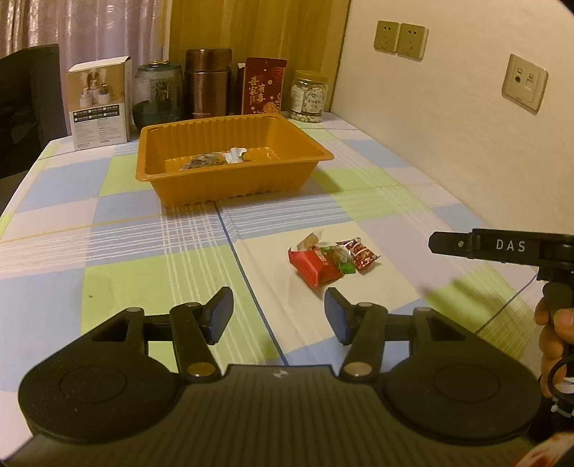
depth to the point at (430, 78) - 0.46 metres
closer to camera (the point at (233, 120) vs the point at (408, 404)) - the point at (408, 404)
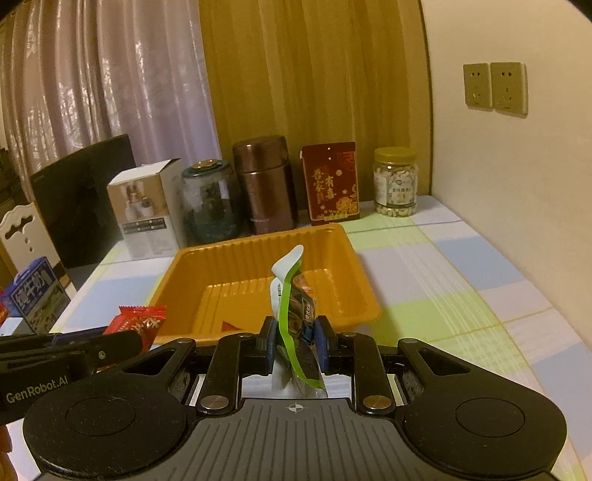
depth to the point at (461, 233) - 0.48 metres
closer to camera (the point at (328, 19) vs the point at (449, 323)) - the point at (449, 323)
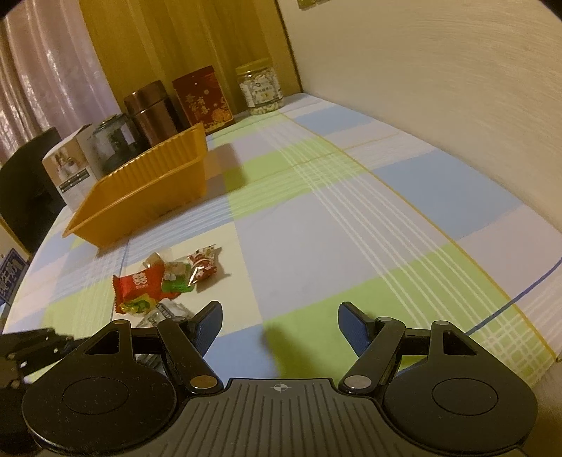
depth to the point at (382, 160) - 0.32 metres
